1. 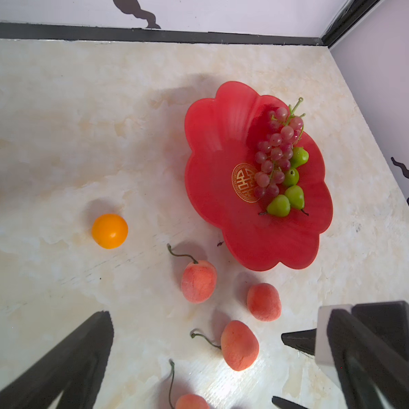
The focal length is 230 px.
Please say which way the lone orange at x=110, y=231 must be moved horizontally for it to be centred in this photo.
Right.
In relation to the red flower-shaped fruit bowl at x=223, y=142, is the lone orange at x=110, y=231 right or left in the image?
Left.
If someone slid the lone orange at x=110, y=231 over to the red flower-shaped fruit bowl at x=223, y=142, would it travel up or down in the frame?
Up.
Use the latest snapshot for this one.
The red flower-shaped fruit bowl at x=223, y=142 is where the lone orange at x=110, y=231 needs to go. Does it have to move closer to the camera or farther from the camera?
Farther.
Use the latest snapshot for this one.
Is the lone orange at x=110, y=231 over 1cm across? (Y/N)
Y.
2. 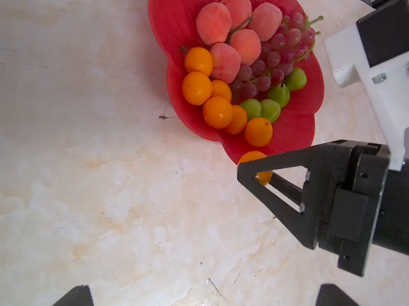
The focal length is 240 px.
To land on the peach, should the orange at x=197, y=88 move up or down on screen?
Up.
